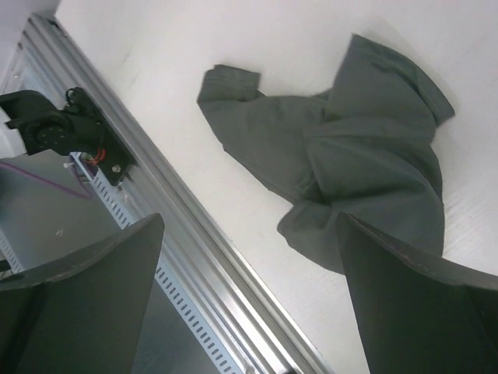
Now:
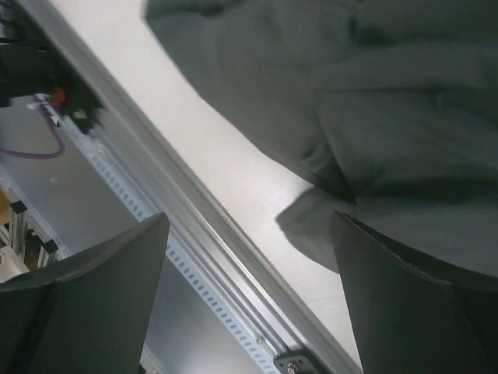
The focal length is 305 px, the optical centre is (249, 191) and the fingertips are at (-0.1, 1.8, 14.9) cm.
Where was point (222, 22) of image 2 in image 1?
[250, 105]
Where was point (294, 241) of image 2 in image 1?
[291, 240]
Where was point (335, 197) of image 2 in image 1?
[318, 203]
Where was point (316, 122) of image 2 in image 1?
[305, 160]
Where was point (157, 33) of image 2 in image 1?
[203, 110]
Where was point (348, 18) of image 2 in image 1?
[321, 108]
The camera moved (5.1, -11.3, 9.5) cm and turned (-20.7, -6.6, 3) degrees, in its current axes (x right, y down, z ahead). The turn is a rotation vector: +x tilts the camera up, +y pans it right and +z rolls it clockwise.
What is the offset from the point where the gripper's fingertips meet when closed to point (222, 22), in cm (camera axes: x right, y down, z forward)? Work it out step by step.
In image 1: (250, 105)
Lens distortion: small
Without the rotation = (250, 105) rotated by (20.7, 6.6, -3) degrees = (281, -36)
Parallax in x = 281 - 222 = 59 px
Pixels from centre = 281 - 249 = 32 px
Depth = (focal length · move right - pixels from centre · move ahead) / parallax = (305 · 5.1 - 32 · 9.5) / 59 = (1555.5 - 304) / 59 = 1251.5 / 59 = 21.2 cm
Right of the camera = (x - centre x) · depth / focal length = (222 - 249) · 21.2 / 305 = -1.9 cm
Down from the camera = (y - centre y) · depth / focal length = (22 - 191) · 21.2 / 305 = -11.7 cm
Offset = (right, down, depth) - fingertips = (-1.9, -11.7, 21.2) - (-0.1, 1.8, 14.9) = (-1.8, -13.5, 6.3) cm
If I closed now, would that point be between the fingertips? no
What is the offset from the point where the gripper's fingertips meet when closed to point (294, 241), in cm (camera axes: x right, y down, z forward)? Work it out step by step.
In image 1: (291, 240)
Lens distortion: small
Without the rotation = (291, 240) rotated by (20.7, 6.6, -3) degrees = (328, 125)
Parallax in y = 125 - 241 = -116 px
Pixels from centre = 125 - 191 = -66 px
Depth = (focal length · move down - pixels from centre · move ahead) / parallax = (305 · (-11.3) - (-66) · 9.5) / (-116) = (-3446.5 - (-627)) / (-116) = -2819.5 / (-116) = 24.3 cm
Right of the camera = (x - centre x) · depth / focal length = (294 - 249) · 24.3 / 305 = 3.6 cm
Down from the camera = (y - centre y) · depth / focal length = (241 - 191) · 24.3 / 305 = 4.0 cm
Offset = (right, down, depth) - fingertips = (3.6, 4.0, 24.3) - (-0.1, 1.8, 14.9) = (3.7, 2.2, 9.4) cm
If I closed now, would that point be between the fingertips? no
